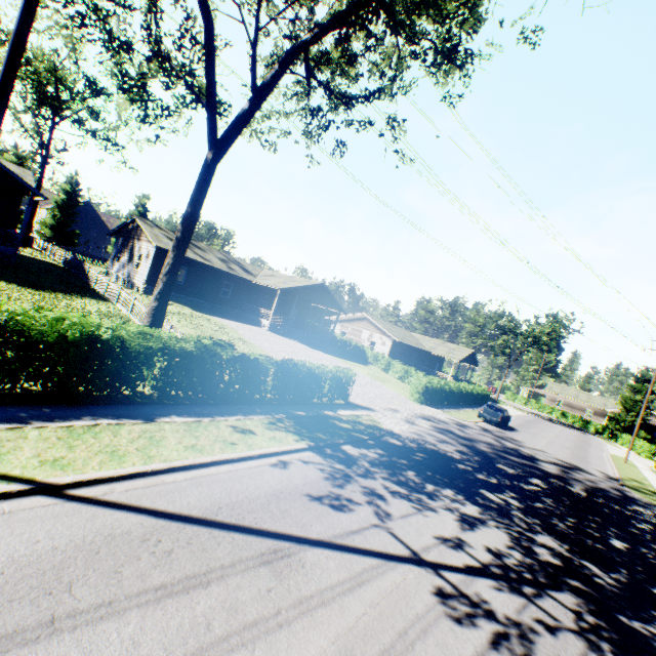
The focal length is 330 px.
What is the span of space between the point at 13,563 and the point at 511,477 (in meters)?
16.2

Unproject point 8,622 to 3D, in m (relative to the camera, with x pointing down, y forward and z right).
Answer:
(3.06, 3.40, -3.31)

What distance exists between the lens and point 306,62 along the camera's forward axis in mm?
12219

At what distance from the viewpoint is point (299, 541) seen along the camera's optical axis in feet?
19.7

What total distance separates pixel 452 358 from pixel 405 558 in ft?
140

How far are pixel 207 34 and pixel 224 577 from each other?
1452 centimetres

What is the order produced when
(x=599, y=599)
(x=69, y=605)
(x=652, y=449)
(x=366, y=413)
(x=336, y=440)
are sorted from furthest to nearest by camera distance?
(x=652, y=449) → (x=366, y=413) → (x=336, y=440) → (x=599, y=599) → (x=69, y=605)

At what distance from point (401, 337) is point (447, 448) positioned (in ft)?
94.3

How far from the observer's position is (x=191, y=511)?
5.88 meters

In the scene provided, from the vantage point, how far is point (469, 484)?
11789 millimetres

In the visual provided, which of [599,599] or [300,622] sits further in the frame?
[599,599]

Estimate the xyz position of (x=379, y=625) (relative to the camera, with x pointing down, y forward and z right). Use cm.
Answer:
(434, 479, 76)

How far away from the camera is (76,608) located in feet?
12.3

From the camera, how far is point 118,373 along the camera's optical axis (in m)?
8.85

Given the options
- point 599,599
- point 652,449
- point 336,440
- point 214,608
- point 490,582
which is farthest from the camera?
point 652,449

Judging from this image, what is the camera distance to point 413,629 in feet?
16.1

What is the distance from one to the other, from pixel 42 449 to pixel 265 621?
5093 mm

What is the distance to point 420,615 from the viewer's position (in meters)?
5.21

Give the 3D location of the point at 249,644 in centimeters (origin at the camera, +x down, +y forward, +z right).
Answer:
(381, 395, -94)

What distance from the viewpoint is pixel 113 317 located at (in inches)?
667

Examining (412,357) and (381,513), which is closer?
(381,513)

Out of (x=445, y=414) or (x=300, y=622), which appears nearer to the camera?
(x=300, y=622)

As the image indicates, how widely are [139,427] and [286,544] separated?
467cm
